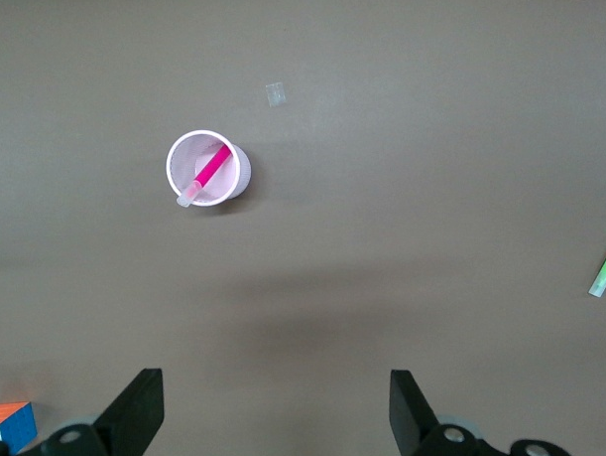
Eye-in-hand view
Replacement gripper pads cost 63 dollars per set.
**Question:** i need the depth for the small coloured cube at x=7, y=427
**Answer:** Depth: 22.5in.

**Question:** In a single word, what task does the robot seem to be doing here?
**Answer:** Tidying

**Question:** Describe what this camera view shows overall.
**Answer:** A plain grey surface is seen from above, with the two dark fingers of a gripper reaching in at the bottom edge. A pale cup holding a bright pink marker-like stick stands towards the upper left, and a small piece of clear tape seems to be stuck to the surface nearby. Part of an orange and blue block shows at the lower left, and the end of a green object pokes in at the right.

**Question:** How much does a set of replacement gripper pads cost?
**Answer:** A set of replacement gripper pads costs 63 dollars.

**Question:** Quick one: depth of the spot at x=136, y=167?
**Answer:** I'd estimate 22.0in.

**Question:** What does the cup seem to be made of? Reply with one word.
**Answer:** Plastic

